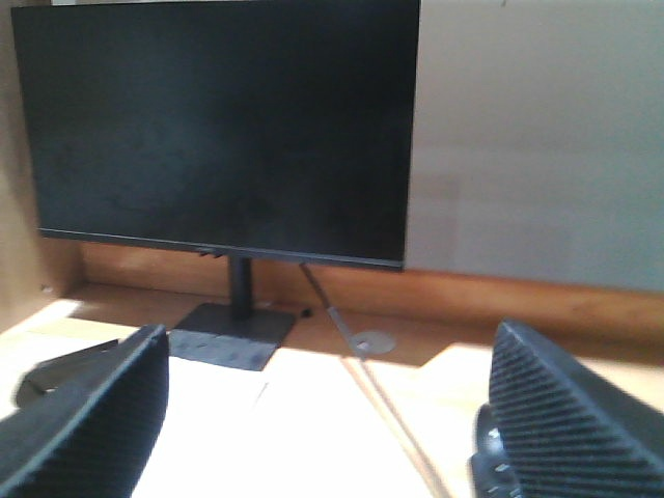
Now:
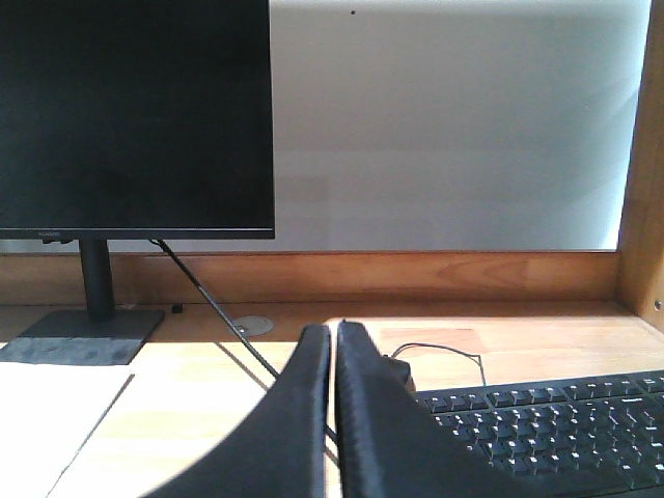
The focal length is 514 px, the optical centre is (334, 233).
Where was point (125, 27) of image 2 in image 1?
[278, 68]
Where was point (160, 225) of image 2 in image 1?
[298, 250]
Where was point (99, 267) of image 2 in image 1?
[242, 272]
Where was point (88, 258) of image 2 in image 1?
[234, 267]
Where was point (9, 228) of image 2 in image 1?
[173, 241]
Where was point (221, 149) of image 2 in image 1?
[359, 185]
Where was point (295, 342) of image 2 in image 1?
[414, 368]
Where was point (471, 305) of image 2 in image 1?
[609, 346]
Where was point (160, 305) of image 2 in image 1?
[292, 307]
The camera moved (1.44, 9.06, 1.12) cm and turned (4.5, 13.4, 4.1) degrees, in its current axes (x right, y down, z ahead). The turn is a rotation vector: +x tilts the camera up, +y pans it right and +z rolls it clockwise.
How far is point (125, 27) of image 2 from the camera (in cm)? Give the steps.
In image 1: (278, 68)
Lens distortion: small
Without the rotation = (278, 68) rotated by (-4.5, -13.4, -4.1) degrees = (143, 113)
Parallax in y = 113 - 27 = 86 px
Pixels from centre = 113 - 233 = -120 px
Depth = (focal length * move down - pixels from centre * move ahead) / parallax = (514 * 9.06 - (-120) * 1.12) / 86 = (4656.84 - (-134.4)) / 86 = 4791.24 / 86 = 55.7 cm
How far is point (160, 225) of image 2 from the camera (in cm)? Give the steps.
In image 1: (298, 250)
Lens distortion: small
Without the rotation = (298, 250) rotated by (-4.5, -13.4, -4.1) degrees = (175, 300)
Parallax in y = 300 - 225 = 75 px
Pixels from centre = 300 - 233 = 67 px
Depth = (focal length * move down - pixels from centre * move ahead) / parallax = (514 * 9.06 - 67 * 1.12) / 75 = (4656.84 - 75.04) / 75 = 4581.8 / 75 = 61.1 cm
